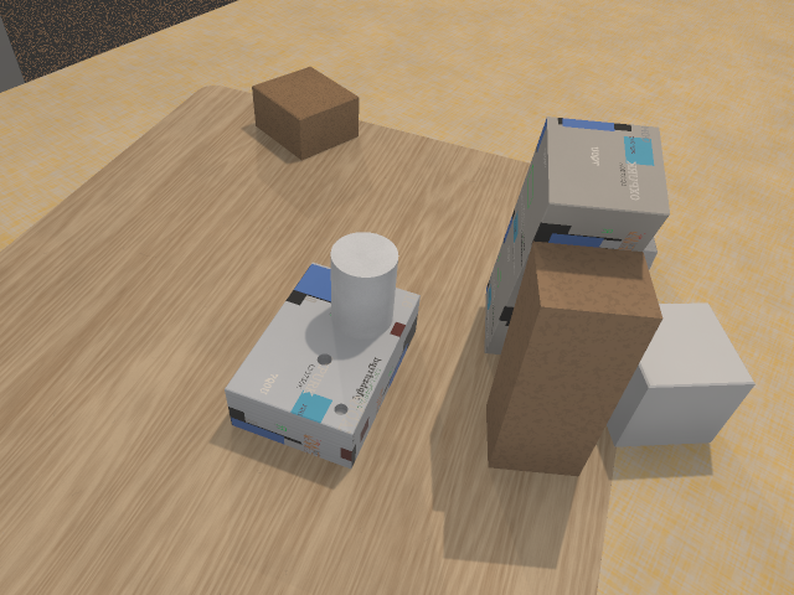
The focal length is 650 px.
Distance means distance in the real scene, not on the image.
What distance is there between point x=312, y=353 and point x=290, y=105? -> about 24.5 cm
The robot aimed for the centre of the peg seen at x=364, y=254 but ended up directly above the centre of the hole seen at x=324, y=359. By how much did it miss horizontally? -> about 3.7 cm
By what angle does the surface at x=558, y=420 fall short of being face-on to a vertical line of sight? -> about 90°
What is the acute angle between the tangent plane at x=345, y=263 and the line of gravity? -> about 89°
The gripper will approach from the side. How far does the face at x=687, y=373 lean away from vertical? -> about 90°
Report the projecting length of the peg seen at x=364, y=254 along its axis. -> about 4.6 cm
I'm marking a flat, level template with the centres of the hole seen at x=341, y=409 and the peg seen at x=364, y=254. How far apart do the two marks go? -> about 6.3 cm
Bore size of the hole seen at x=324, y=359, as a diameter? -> about 0.8 cm
